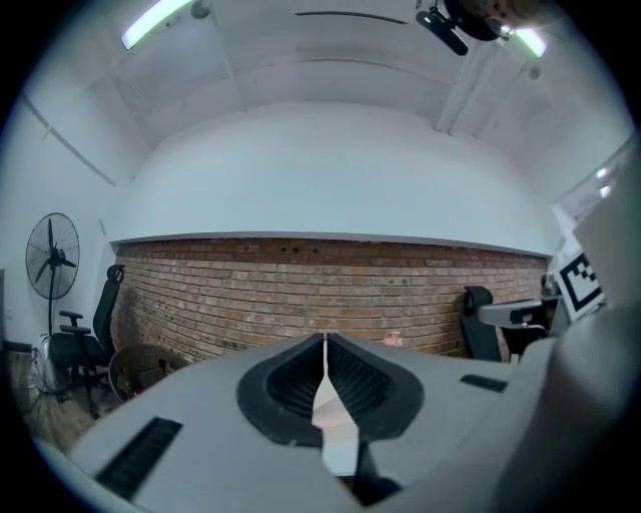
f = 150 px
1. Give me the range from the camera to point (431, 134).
Looks like 105.5 cm.
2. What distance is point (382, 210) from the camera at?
80.2 cm.
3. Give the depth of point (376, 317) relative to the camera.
Looks like 76.8 cm.
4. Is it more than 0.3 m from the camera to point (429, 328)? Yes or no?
Yes
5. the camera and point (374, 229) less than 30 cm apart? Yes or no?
No
